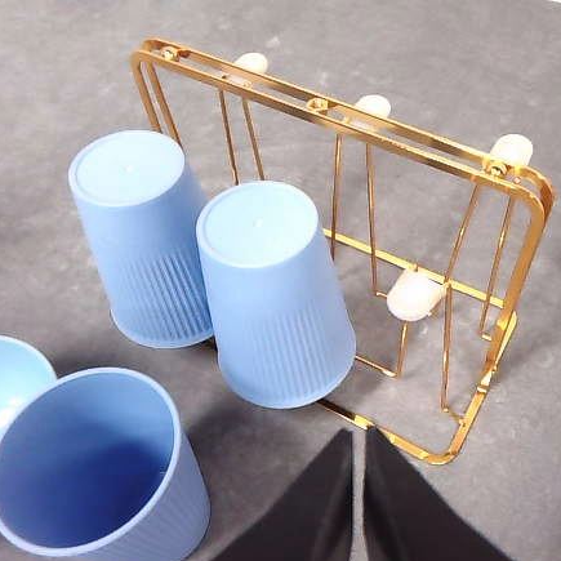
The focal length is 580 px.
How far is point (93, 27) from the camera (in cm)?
63.8
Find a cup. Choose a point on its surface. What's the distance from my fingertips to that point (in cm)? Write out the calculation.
Where the fingertips would meet: pixel (360, 447), depth ≈ 12.3 cm
Cup: pixel (94, 477), depth ≈ 31.9 cm
Forward = object depth − fingertip depth = 31.9 − 12.3 = 19.6 cm
Right of the fingertips ≈ -14.3 cm
Down from the fingertips ≈ 6.3 cm
Total distance = √(forward² + right² + down²) = √(19.6² + (-14.3)² + 6.3²) = 25.1 cm
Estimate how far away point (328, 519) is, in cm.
8.5
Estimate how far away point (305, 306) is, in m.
0.28
